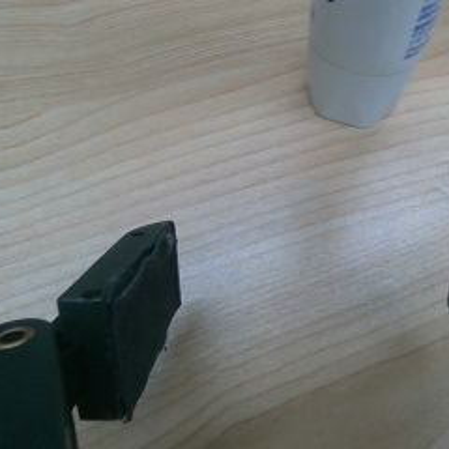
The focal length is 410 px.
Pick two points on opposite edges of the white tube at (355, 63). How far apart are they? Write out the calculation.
Actual size: about 3.4 cm
Edges: (309, 63), (416, 63)
Size in pixels = 416 - 309 = 107 px
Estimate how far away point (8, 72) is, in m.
0.15
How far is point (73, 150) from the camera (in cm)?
13.7
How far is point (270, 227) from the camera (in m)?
0.13
